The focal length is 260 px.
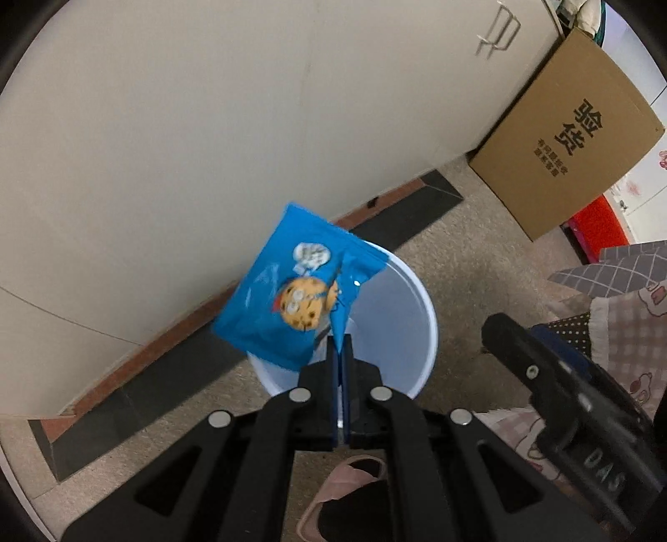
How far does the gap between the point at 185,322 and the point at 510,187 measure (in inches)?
45.66

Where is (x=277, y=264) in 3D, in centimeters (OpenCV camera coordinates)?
(-3.0, -0.7, 13.1)

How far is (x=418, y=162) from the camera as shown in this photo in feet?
2.008

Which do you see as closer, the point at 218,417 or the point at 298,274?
the point at 218,417

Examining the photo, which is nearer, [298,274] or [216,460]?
[216,460]

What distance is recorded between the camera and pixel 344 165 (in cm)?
40.7

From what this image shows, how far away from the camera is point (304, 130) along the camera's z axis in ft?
0.891

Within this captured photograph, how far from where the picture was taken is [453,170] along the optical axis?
2.815 ft

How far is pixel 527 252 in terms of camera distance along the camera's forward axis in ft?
2.651

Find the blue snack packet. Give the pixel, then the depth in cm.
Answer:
(299, 292), 12.4 cm

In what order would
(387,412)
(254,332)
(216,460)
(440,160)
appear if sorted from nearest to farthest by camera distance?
1. (216,460)
2. (387,412)
3. (254,332)
4. (440,160)

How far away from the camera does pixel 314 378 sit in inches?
3.50

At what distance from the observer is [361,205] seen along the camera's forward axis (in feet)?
2.073

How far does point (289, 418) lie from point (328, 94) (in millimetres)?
300

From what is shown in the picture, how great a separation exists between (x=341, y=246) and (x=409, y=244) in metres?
0.594

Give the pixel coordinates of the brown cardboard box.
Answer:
[570,132]

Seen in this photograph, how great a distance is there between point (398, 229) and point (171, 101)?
647mm

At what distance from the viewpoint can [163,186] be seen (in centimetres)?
19.8

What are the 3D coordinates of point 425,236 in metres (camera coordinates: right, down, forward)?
(0.265, -0.121, 0.713)
